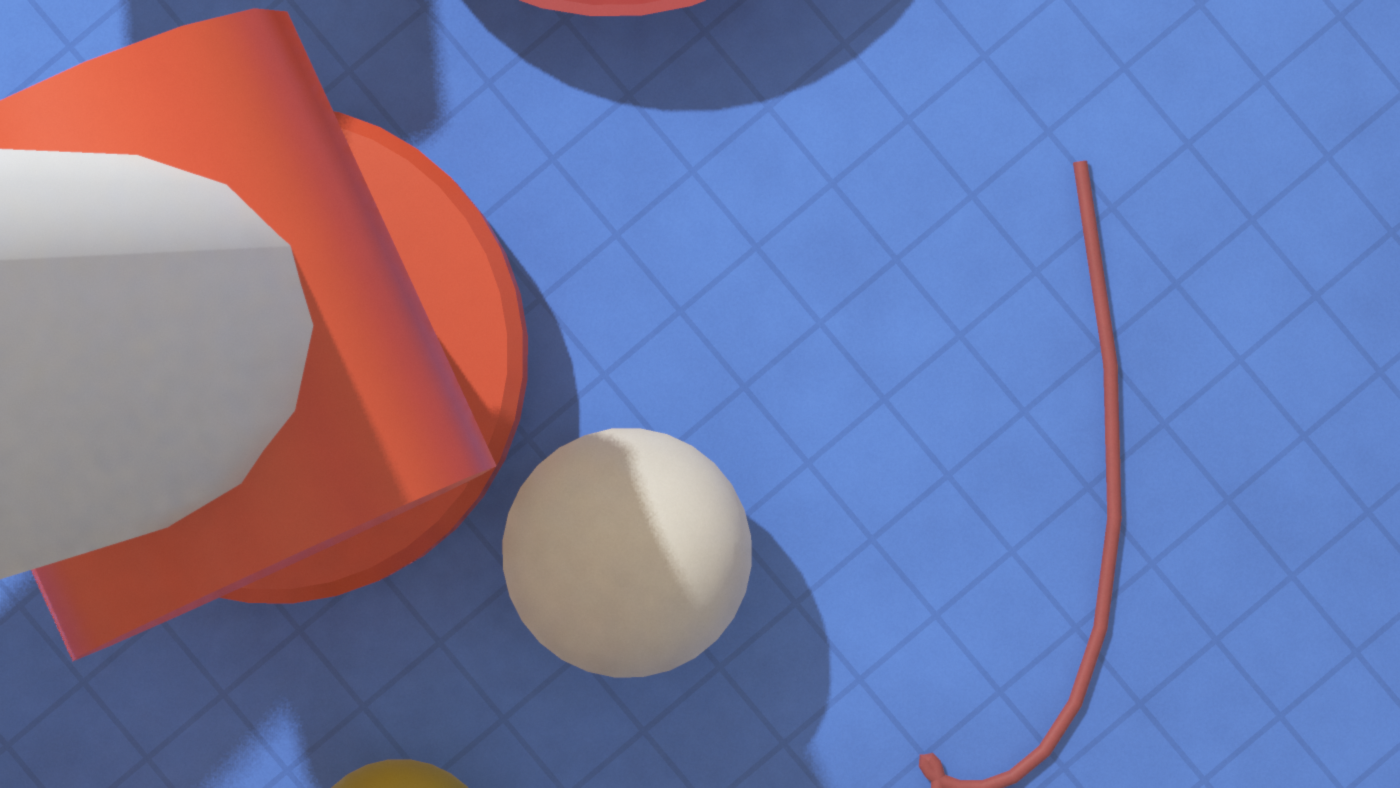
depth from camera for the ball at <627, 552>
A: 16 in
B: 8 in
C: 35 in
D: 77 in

C: 35 in

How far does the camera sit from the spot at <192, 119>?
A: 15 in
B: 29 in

B: 29 in

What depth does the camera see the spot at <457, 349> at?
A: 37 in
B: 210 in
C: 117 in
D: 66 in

A: 37 in

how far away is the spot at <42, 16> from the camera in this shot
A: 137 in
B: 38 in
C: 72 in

B: 38 in

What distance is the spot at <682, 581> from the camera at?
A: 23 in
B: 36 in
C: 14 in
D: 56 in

B: 36 in

